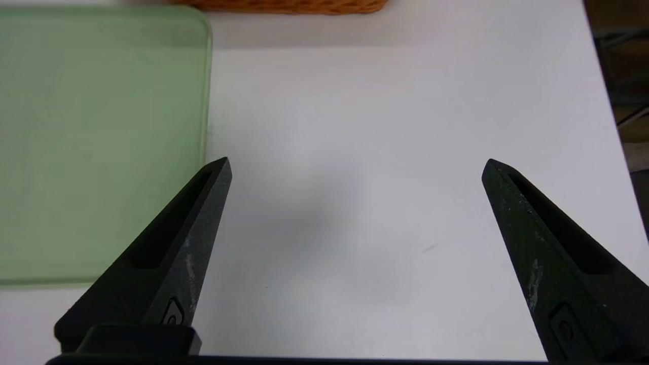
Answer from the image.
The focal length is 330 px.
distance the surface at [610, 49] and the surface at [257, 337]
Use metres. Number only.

1.712

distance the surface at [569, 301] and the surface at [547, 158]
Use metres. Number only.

0.290

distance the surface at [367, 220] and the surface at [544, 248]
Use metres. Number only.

0.202

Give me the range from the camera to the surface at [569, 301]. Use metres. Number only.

0.078

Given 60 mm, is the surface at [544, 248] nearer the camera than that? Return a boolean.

false

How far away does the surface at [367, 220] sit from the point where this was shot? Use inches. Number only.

11.3

